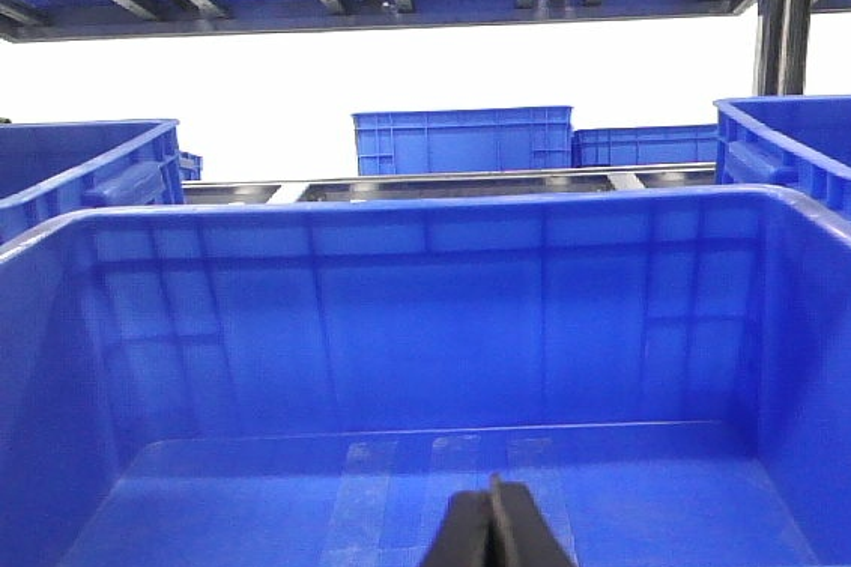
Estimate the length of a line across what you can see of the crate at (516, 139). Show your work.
Real span: about 33.8 cm
Opposite edges: (356, 144), (569, 137)
Span in pixels = sqrt((569 - 356)^2 + (144 - 137)^2) = 213 px
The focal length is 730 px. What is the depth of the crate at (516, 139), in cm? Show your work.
Distance from the camera = focal length * real span / span in pixels = 730 * 33.8 / 213 = 115.8 cm
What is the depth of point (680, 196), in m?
0.415
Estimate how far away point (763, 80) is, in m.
1.326
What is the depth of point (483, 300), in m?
0.439
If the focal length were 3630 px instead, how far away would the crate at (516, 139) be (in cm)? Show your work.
Distance from the camera = focal length * real span / span in pixels = 3630 * 33.8 / 213 = 576.0 cm
